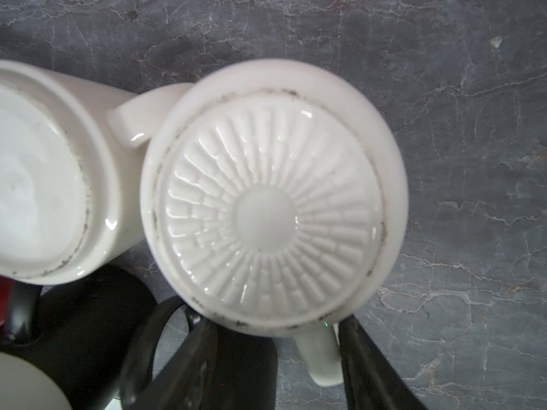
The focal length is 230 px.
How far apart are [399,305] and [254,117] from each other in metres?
0.17

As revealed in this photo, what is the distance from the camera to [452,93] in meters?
0.14

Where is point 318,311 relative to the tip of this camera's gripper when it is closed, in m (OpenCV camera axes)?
(0.014, -0.016, -0.021)

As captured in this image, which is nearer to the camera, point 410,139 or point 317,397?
point 410,139

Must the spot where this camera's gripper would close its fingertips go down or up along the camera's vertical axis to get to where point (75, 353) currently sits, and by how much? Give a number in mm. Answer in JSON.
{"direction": "down", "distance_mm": 31}

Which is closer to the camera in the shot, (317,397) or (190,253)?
(190,253)

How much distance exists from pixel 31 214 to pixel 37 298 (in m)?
0.07

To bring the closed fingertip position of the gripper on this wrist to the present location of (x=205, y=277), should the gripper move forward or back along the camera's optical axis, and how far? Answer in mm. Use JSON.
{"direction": "back", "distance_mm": 18}

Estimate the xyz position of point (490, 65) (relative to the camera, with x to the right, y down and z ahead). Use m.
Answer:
(0.127, -0.077, 0.131)

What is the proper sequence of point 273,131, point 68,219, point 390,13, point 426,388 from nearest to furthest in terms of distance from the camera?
point 273,131, point 68,219, point 390,13, point 426,388

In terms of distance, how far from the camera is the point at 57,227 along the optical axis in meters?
0.09

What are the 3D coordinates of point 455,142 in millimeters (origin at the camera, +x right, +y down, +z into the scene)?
(114, -37, 143)

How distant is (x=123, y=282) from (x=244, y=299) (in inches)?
5.79

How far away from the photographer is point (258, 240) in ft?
0.25

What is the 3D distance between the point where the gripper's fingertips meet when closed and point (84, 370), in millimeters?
121

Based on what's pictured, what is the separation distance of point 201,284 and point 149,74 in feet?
0.45

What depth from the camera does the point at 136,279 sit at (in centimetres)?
18.6

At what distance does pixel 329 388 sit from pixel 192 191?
20.3 centimetres

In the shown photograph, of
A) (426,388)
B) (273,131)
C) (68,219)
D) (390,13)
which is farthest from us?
(426,388)

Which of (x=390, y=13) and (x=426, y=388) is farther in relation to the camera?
(x=426, y=388)

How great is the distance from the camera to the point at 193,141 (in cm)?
6.8

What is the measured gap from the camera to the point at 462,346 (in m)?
0.18

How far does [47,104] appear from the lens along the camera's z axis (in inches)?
3.06

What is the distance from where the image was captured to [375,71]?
0.450ft

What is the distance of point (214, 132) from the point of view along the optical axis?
0.07 m

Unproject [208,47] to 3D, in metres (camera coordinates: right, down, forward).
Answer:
(-0.041, -0.092, 0.142)

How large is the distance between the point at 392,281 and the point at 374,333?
0.04 m
